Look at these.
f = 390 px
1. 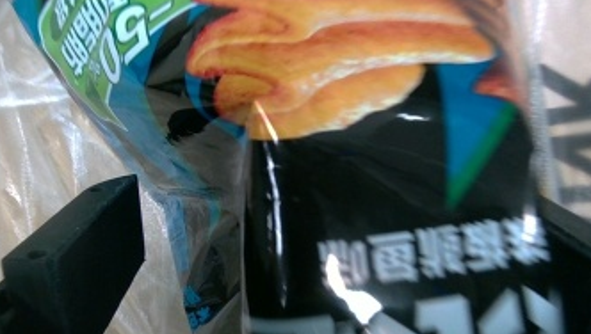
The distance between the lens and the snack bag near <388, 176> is 5 centimeters.
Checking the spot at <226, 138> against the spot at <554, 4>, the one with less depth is the spot at <226, 138>.
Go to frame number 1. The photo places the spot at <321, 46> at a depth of 6 centimeters.
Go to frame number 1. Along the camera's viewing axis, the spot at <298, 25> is 6 centimeters out.
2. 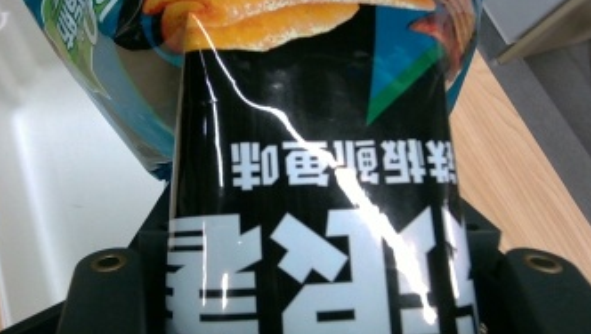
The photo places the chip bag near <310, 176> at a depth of 7 centimeters.
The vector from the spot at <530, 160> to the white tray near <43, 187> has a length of 43 centimeters.
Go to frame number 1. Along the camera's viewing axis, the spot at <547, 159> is 14 centimeters out.
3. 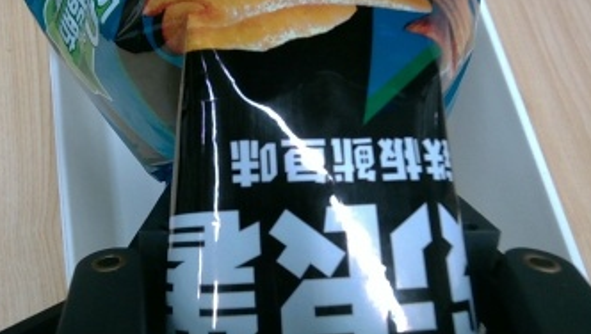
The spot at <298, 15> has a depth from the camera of 7 centimeters.
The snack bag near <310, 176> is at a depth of 7 centimeters.
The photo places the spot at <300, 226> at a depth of 6 centimeters.
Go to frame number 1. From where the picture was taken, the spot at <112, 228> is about 8 centimeters away.
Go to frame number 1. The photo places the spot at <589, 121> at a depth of 14 centimeters.
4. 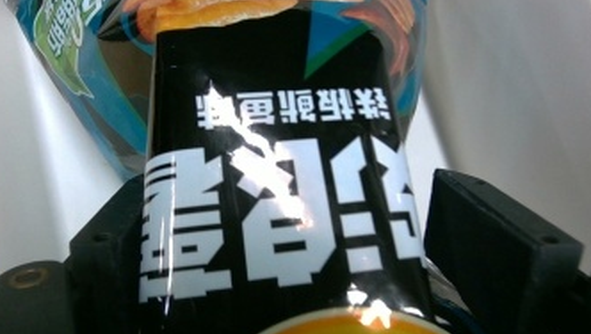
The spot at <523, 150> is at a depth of 15 centimeters.
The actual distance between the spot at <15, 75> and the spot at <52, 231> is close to 7 centimeters.
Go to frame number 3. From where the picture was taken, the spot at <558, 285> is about 7 centimeters away.
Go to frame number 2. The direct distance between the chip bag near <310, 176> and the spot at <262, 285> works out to 2 centimeters.
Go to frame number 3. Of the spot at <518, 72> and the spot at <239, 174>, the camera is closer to the spot at <239, 174>.
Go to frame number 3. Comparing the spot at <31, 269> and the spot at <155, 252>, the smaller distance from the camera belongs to the spot at <155, 252>.
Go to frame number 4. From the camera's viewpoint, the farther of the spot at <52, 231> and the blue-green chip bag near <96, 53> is the spot at <52, 231>.
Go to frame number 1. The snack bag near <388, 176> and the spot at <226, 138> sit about 3 centimeters from each other.
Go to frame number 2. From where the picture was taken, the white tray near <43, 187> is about 24 centimeters away.
